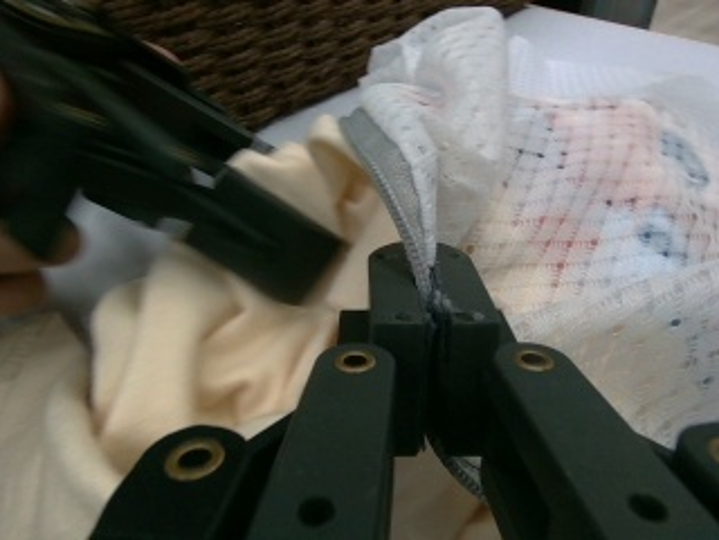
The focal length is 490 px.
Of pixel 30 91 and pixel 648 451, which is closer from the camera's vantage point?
pixel 648 451

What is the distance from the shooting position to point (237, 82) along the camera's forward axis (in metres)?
0.277

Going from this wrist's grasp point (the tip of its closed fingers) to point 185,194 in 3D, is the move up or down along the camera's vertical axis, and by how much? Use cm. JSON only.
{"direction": "up", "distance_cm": 2.6}

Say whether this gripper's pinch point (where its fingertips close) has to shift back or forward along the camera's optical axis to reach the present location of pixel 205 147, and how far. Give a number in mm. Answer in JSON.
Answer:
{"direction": "forward", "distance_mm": 56}

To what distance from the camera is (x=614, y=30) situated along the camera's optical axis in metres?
0.379

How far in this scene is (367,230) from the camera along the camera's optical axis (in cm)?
14.9

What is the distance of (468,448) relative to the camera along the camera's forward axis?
0.256 feet

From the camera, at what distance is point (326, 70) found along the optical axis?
1.017 ft

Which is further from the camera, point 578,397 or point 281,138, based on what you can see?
point 281,138

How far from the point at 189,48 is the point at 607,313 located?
23.5 cm

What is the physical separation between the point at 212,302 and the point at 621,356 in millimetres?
116

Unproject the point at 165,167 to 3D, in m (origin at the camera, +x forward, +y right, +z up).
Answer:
(0.124, -0.048, 0.025)

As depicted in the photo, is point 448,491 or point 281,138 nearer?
point 448,491

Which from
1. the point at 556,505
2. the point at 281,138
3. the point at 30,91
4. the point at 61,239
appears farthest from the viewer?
the point at 281,138

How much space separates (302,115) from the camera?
312 millimetres

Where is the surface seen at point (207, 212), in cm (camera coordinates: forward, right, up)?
(12.2, -3.7, 1.4)

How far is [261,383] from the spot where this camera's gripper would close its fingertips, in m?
0.056

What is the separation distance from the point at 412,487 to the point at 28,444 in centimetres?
12.9

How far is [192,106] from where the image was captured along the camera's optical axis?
16.3 centimetres

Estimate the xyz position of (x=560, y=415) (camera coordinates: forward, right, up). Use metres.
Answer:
(0.059, 0.025, -0.018)

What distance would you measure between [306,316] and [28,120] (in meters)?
0.085

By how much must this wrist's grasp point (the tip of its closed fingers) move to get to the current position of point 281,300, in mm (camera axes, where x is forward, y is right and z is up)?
(33, -38, -2)

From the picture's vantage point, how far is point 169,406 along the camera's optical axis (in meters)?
0.120

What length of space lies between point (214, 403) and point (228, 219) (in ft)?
0.165

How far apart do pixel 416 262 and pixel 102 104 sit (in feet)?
0.290

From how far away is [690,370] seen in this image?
122 mm

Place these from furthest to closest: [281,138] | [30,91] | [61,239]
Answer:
1. [281,138]
2. [61,239]
3. [30,91]
